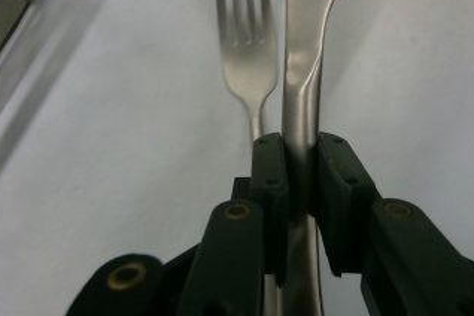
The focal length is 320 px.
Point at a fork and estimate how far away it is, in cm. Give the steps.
Position in the image: (249, 40)
Opposite edges: (222, 50), (276, 45)
Apparent size = sqrt((276 - 222)^2 + (50 - 45)^2) = 54 px
Physical size: about 2.4 cm
Distance from the camera = focal length * physical size / apparent size = 320 * 2.4 / 54 = 14.2 cm
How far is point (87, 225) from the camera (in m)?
0.136
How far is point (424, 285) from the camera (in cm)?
4.6
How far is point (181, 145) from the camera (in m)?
0.139
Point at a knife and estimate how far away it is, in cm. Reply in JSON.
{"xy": [306, 70], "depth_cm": 8.9}
